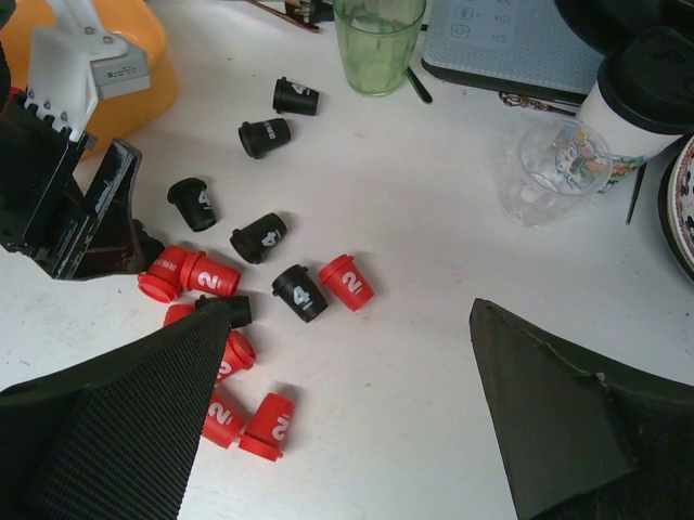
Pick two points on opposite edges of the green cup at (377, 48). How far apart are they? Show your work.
Physical span ~ 7.0 cm
Opposite edges: (338, 48), (414, 48)
Apparent span = 414 - 338 = 76 px
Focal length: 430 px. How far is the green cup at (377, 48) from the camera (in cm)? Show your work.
Depth = focal length * physical span / apparent span = 430 * 7.0 / 76 = 39.6 cm
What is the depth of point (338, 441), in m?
0.330
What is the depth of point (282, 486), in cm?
32.0
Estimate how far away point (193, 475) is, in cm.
32.3
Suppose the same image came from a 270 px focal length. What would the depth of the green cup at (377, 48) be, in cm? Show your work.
Depth = focal length * physical span / apparent span = 270 * 7.0 / 76 = 24.9 cm
